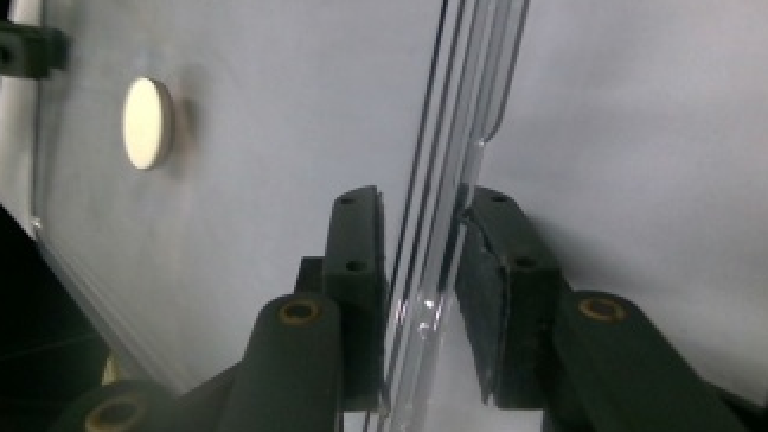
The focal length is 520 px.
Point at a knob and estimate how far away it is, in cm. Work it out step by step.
Location: (148, 122)
Opposite edges: (148, 79), (148, 169)
Size in pixels = 169 - 79 = 90 px
Real size ≈ 3.6 cm
Distance from the camera = focal length × real size / size in pixels = 520 × 3.6 / 90 = 20.8 cm
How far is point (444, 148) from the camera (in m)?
0.101
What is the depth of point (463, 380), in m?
0.100
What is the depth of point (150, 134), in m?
0.203
